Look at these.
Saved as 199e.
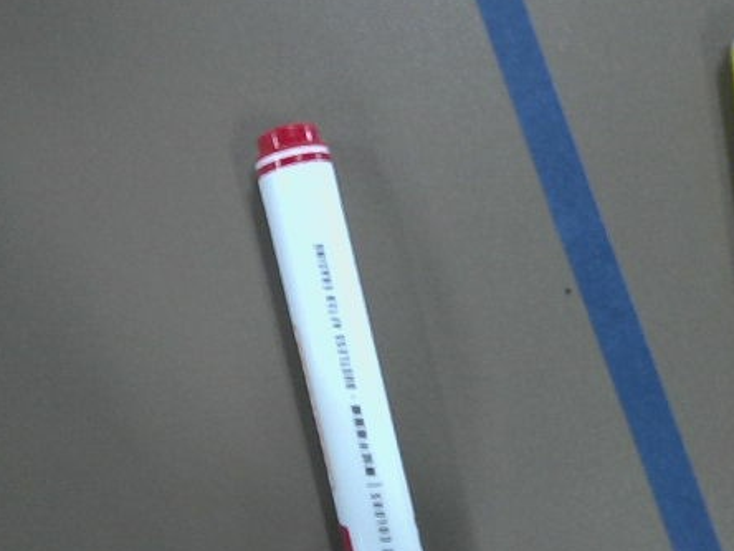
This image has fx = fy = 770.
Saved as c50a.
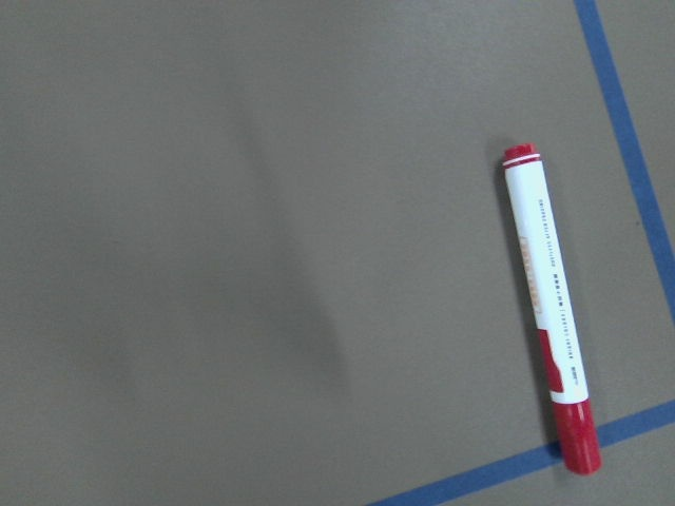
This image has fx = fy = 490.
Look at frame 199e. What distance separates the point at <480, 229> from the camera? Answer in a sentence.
The camera is 17.1 cm from the point at <480, 229>.
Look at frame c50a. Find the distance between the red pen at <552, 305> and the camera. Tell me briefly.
Looks like 21.3 cm.
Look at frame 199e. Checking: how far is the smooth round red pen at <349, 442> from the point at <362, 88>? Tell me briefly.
Just about 7.7 cm.
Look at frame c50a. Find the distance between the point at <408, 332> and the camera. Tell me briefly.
Maybe 22.5 cm.
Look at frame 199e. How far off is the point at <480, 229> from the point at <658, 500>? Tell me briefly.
About 7.1 cm, straight-line.
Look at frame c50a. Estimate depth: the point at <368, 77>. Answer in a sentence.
That's 22.5 cm.
